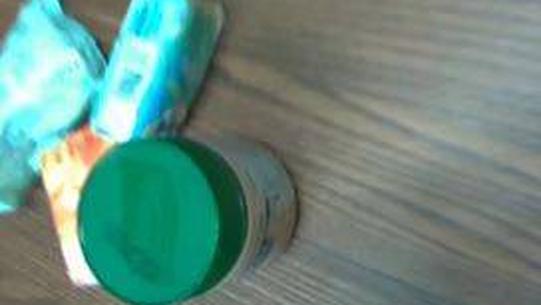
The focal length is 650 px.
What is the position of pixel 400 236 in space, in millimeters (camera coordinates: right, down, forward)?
(58, 37, 295)

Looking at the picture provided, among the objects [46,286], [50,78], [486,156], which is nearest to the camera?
[486,156]

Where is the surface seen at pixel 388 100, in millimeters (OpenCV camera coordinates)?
(54, -24, 296)

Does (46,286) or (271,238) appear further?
(46,286)

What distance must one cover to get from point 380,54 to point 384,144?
4.1 cm

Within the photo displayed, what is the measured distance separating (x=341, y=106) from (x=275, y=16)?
0.06m

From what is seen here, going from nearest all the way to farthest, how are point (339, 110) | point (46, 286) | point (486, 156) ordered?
point (486, 156) → point (339, 110) → point (46, 286)

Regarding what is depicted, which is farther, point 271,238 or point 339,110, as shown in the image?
point 339,110

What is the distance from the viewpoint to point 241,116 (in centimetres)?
32.6

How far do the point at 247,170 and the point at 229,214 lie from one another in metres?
0.03

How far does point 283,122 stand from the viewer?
12.48 inches

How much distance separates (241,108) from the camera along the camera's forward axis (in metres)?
0.33

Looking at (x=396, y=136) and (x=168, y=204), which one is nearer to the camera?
(x=168, y=204)

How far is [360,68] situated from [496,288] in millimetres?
112

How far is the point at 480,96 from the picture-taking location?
281mm

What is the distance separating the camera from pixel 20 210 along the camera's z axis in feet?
1.26

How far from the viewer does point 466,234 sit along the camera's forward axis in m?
0.28

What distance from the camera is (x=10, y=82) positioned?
345mm

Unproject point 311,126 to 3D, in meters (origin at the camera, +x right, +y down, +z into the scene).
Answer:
(0.019, -0.013, 0.311)

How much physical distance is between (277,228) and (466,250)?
3.22 inches

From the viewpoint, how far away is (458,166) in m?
0.28

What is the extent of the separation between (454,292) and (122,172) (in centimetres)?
15.1

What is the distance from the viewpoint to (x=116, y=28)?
35.6 centimetres
